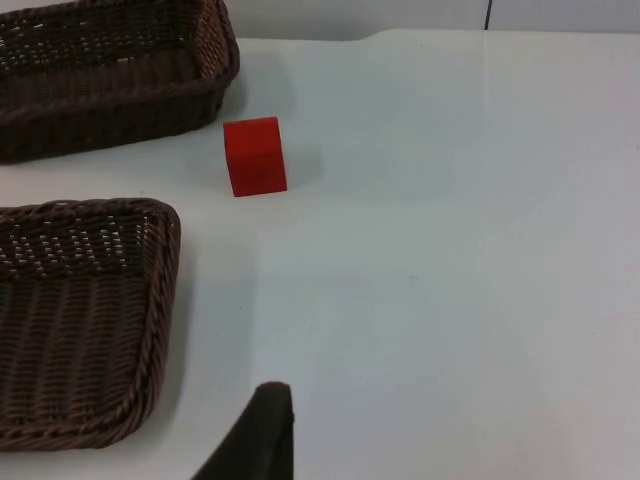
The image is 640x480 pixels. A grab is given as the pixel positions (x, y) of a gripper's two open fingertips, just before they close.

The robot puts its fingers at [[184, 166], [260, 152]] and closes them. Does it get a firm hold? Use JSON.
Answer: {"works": false, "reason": "finger_hits_object"}

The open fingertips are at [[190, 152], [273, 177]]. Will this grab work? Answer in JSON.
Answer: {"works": false, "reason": "finger_hits_object"}

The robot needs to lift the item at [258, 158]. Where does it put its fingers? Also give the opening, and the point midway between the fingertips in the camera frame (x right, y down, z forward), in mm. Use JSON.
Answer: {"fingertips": [[217, 167], [294, 157]], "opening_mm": 71, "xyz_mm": [-57, -87, 559]}

